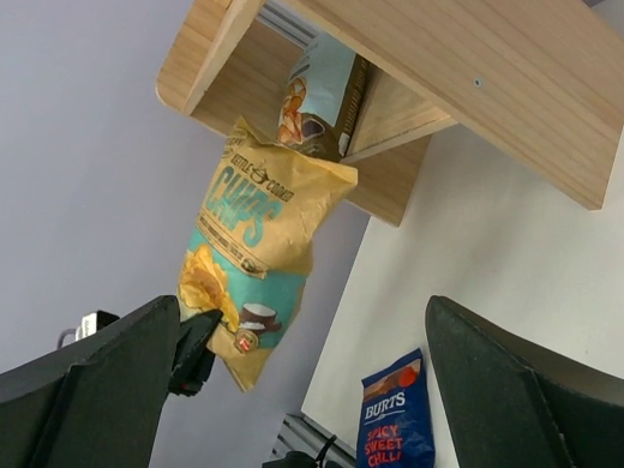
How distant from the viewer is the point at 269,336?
1.590 ft

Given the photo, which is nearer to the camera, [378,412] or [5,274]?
[378,412]

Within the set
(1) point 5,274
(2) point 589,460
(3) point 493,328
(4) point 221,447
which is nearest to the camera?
(2) point 589,460

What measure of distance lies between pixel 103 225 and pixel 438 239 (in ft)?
1.863

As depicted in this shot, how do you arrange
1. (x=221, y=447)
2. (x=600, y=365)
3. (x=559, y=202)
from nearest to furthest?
(x=600, y=365) → (x=559, y=202) → (x=221, y=447)

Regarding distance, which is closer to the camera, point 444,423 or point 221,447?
point 444,423

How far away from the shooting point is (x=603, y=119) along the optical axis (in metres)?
0.524

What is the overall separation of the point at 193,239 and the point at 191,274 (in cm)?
4.0

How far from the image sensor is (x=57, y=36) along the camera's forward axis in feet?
2.599

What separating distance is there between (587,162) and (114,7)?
79.3 centimetres

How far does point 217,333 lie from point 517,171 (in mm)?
462

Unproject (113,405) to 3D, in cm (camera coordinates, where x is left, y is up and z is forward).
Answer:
(4.2, -3.6, 9.7)

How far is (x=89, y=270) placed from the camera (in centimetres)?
80.0

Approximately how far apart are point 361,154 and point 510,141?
0.658 feet

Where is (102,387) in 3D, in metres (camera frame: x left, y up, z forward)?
(0.042, -0.031, 0.092)

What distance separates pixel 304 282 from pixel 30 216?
546mm

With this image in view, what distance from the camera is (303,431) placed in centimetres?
85.4

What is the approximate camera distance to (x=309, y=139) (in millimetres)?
633

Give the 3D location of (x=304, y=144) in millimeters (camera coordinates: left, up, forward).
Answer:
(11, 123, 651)

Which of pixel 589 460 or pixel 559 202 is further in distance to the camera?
pixel 559 202

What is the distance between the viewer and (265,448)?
91.9cm

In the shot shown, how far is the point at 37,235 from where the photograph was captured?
77.2 centimetres

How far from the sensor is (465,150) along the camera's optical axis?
31.04 inches
